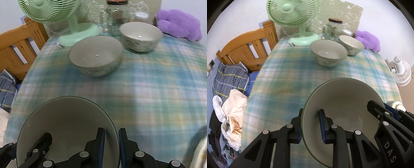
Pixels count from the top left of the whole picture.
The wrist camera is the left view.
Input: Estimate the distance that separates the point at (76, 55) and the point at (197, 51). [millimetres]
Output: My estimate is 444 mm.
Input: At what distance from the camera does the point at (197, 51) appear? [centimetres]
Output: Close to 34.6 cm.
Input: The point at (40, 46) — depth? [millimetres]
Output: Roughly 559 mm from the viewpoint.
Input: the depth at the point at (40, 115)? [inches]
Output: Looks like 5.1 in.
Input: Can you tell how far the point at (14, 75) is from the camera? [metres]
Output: Estimated at 0.770 m.
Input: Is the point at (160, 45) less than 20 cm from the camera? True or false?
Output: false
